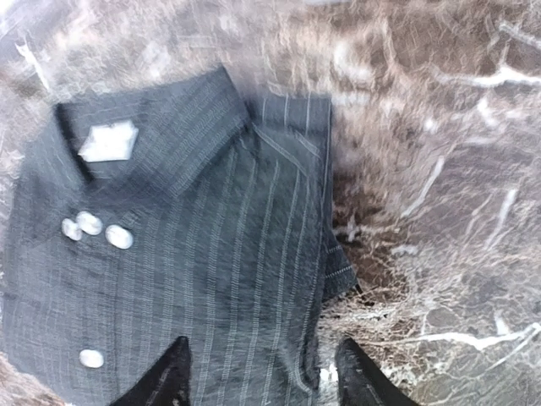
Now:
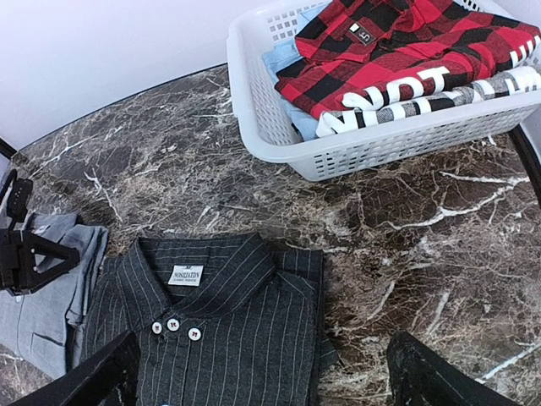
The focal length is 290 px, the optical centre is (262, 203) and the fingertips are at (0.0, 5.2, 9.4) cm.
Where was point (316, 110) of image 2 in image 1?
out of view
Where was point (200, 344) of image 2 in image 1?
[130, 255]
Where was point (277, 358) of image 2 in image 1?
[251, 277]
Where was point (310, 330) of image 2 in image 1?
[311, 230]
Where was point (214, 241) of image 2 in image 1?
[157, 91]
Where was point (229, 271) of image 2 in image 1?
[173, 129]
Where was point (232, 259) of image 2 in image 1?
[180, 109]
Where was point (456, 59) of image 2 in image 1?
out of view
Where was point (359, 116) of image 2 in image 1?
out of view
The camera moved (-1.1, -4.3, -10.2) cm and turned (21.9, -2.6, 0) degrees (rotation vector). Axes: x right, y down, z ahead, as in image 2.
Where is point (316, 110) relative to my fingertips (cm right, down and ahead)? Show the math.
Same point in image 1: out of view, so can't triangulate
Depth ≈ 27.9 cm
Right of the camera ≈ 5.4 cm
Down from the camera ≈ -9.4 cm
From the fingertips = (right, down, depth) - fingertips = (5.4, -9.4, 27.9) - (0.0, 5.2, 9.4) = (5.4, -14.6, 18.5) cm
Between the fingers? no
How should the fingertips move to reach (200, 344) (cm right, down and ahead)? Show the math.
Same point in image 1: (130, 255)
Lens distortion: large, but it has little effect on this depth
Without the rotation = (130, 255) rotated by (-21.9, 2.6, 0) degrees = (126, 382)
Disparity in x = 126 - 200 = -74 px
Pixels from centre = 126 - 262 = -136 px
Depth = (focal length * move right - pixels from centre * move ahead) / disparity = (290 * (-1.1) - (-136) * (-10.2)) / (-74) = (-319 - 1387.2) / (-74) = -1706.2 / (-74) = 23.1 cm
Right of the camera ≈ -5.5 cm
Down from the camera ≈ 12.4 cm
From the fingertips = (right, down, depth) - fingertips = (-5.5, 12.4, 23.1) - (0.0, 5.2, 9.4) = (-5.5, 7.2, 13.7) cm
Between the fingers? no
